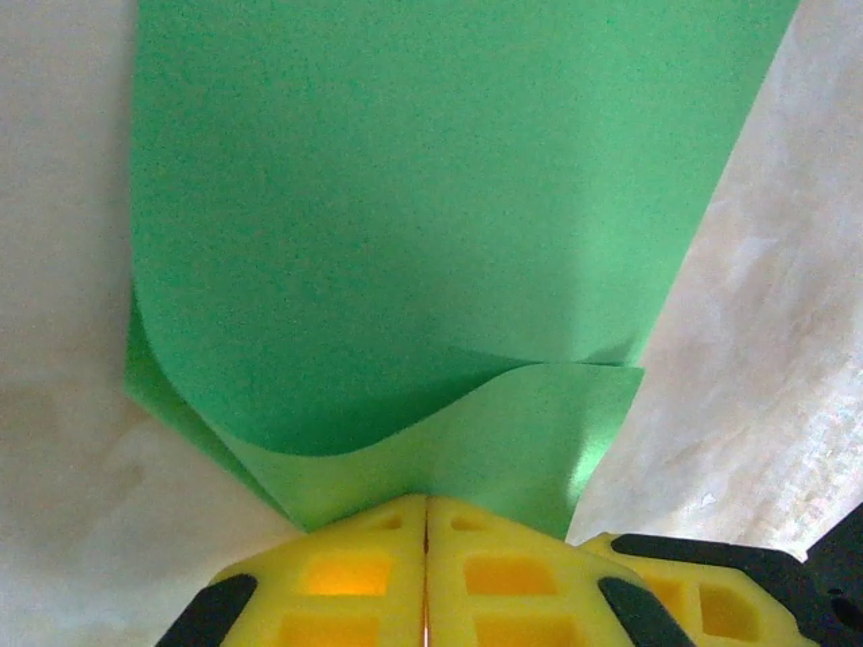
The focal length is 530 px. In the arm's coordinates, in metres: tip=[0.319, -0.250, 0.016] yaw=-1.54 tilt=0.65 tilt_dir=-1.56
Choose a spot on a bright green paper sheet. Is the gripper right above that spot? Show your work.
Bright green paper sheet: at (414, 212)
Going straight down, the gripper lands at: (421, 515)
Error right in the image ≈ -0.001 m
Error up in the image ≈ 0.056 m
Image right, in the arm's axes = (cos(yaw), sin(yaw)) = (cos(-1.54), sin(-1.54)) = (0.031, -1.000)
Image up, in the arm's axes = (-sin(yaw), cos(yaw)) = (1.000, 0.031)
Move = error right · image right + error up · image up = -0.001 · (0.031, -1.000) + 0.056 · (1.000, 0.031) = (0.056, 0.003) m
Goal = tip + move = (0.319, -0.250) + (0.056, 0.003) = (0.375, -0.247) m
Length of the move = √(0.056² + 0.003²) = 0.056 m
Lined up (within 0.02 m)? 0.056 ≥ 0.02, so no
